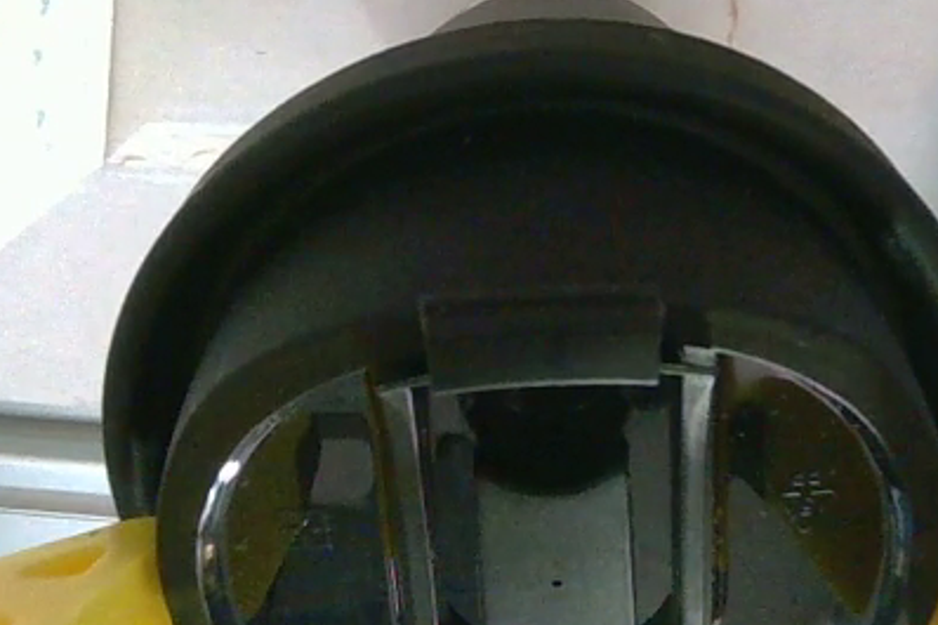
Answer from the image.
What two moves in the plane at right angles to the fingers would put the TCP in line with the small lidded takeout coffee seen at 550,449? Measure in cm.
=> 0.1 to the left, 2.0 up
